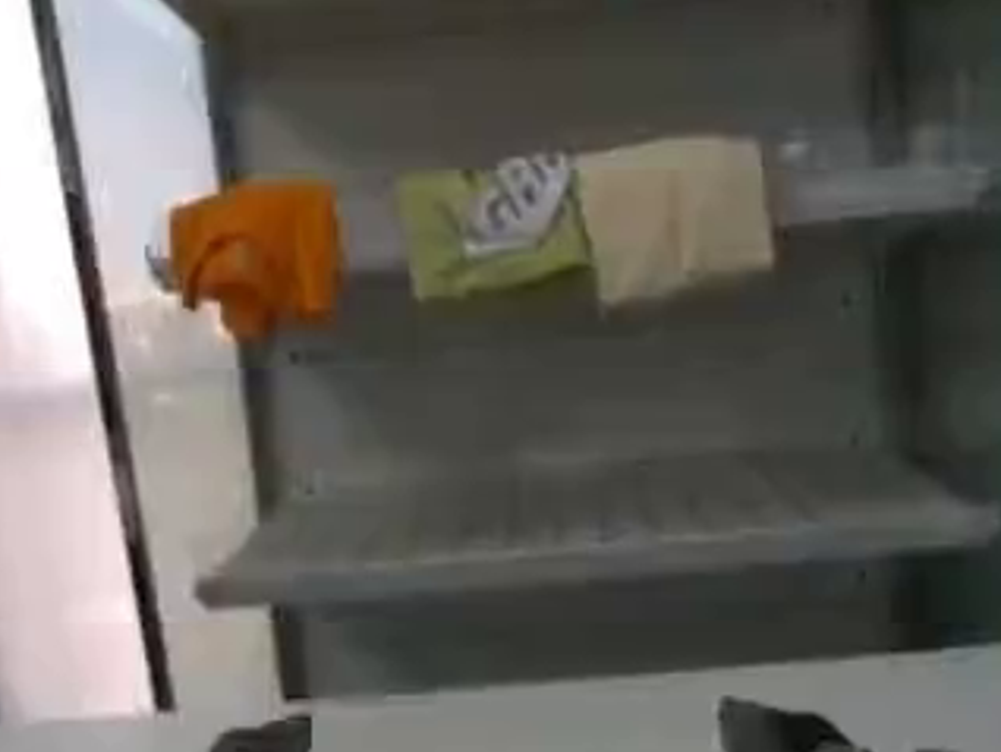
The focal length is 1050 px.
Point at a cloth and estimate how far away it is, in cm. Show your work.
Position in the image: (672, 193)
Endpoints: (588, 233), (767, 198)
Size in the image = sqrt((767 - 588)^2 + (233 - 198)^2) = 182 px
Actual size ≈ 18.8 cm
Distance from the camera = focal length * actual size / size in the image = 1050 * 18.8 / 182 = 108.5 cm
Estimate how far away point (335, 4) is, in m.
1.33
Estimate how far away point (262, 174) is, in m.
1.49
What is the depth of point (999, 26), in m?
1.04
